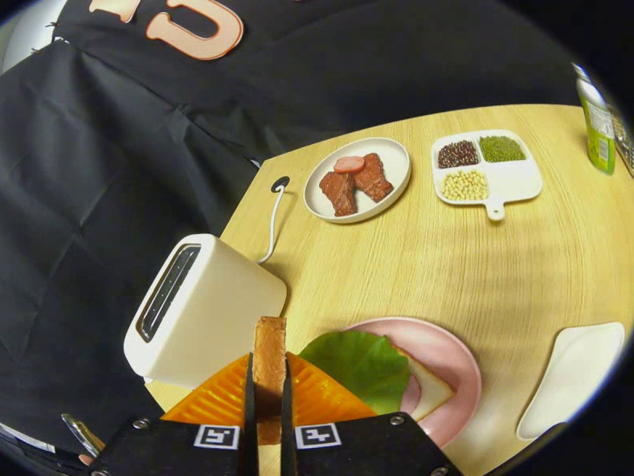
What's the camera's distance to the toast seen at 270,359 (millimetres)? Roughly 113 mm from the viewpoint.
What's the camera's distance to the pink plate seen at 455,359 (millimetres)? Roughly 187 mm from the viewpoint.
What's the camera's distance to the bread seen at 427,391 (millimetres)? Roughly 178 mm from the viewpoint.
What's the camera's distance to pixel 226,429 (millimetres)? Roughly 56 mm from the viewpoint.
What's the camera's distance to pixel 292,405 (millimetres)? Roughly 83 mm from the viewpoint.
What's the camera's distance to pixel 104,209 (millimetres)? Roughly 672 mm from the viewpoint.
